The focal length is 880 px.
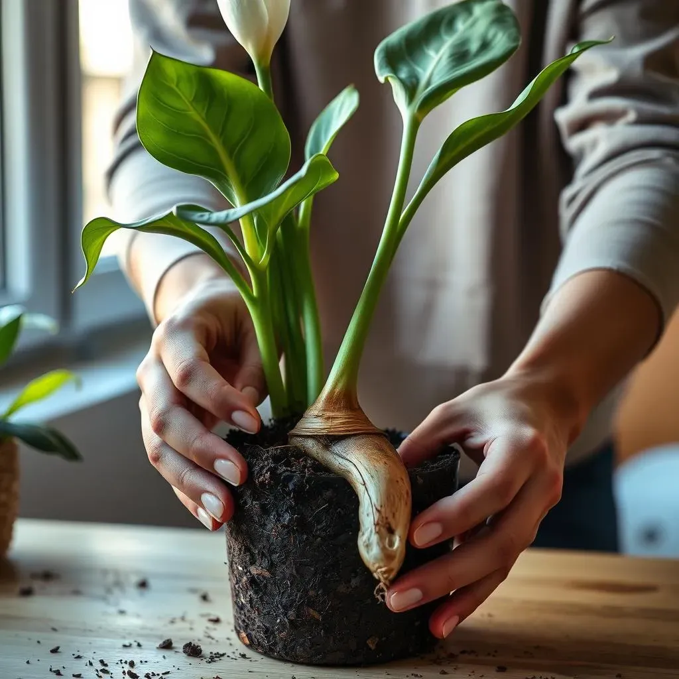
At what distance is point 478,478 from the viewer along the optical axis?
52 centimetres

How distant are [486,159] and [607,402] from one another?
0.34 m

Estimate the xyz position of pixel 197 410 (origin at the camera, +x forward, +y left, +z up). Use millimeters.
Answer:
(637, 103, -51)

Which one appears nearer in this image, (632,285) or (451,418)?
(451,418)

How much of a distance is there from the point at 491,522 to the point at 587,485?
0.58 m

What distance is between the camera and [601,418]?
105cm

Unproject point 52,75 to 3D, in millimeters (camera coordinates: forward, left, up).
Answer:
(1361, 445, 408)

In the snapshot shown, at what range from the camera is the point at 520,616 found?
0.69 metres

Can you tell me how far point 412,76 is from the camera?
0.58m

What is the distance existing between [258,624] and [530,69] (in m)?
0.68

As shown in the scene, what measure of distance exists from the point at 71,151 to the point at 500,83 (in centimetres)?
79

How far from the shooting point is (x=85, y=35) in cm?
155

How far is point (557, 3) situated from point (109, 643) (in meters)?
0.73

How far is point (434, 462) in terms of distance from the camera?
0.57 meters

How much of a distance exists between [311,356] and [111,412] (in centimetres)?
79

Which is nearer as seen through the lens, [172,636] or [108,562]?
[172,636]

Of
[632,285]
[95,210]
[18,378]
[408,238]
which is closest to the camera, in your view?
[632,285]

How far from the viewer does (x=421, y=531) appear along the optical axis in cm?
50

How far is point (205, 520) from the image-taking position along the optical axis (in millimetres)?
575

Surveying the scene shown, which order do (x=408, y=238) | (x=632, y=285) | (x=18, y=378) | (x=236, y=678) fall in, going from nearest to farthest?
(x=236, y=678) < (x=632, y=285) < (x=408, y=238) < (x=18, y=378)

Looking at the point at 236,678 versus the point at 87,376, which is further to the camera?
the point at 87,376

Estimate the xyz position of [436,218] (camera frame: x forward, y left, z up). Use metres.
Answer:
(0.99, -0.11, 0.14)

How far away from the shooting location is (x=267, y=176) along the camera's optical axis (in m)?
0.55
